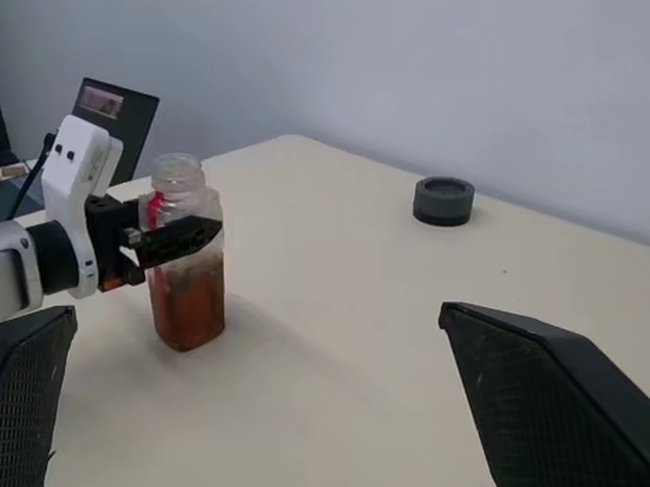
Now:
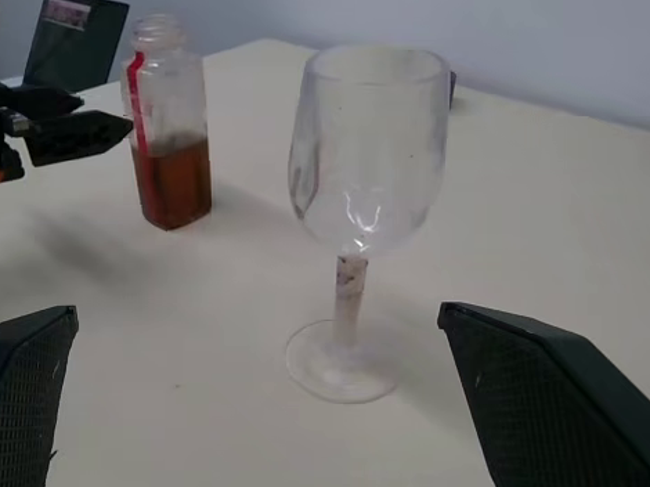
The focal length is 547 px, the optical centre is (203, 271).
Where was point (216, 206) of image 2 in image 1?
[230, 326]
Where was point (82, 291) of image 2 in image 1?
[93, 418]
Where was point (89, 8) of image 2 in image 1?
[121, 99]
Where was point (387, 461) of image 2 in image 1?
out of view
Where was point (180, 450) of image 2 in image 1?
out of view
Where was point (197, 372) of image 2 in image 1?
out of view
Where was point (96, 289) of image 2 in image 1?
[106, 417]
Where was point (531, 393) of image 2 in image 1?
on the gripper
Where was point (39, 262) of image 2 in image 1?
hidden
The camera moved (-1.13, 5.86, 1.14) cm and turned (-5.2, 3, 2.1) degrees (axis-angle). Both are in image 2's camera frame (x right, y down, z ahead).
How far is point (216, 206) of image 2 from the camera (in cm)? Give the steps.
Same point in image 1: (230, 326)
Lens distortion: small
Without the rotation = (230, 326) rotated by (5.2, -3, -2.1) degrees = (202, 276)
Parallax in y = 276 - 206 = 70 px
Pixels from centre = 276 - 271 = 5 px
Depth = (focal length * move down - pixels from centre * move ahead) / parallax = (547 * 5.86 - 5 * 1.14) / 70 = (3205.42 - 5.7) / 70 = 3199.72 / 70 = 45.7 cm
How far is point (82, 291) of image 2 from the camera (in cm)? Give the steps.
Same point in image 1: (93, 418)
Lens distortion: small
Without the rotation = (93, 418) rotated by (5.2, -3, -2.1) degrees = (70, 372)
Parallax in y = 372 - 291 = 81 px
Pixels from centre = 372 - 271 = 101 px
Depth = (focal length * move down - pixels from centre * move ahead) / parallax = (547 * 5.86 - 101 * 1.14) / 81 = (3205.42 - 115.14) / 81 = 3090.28 / 81 = 38.2 cm
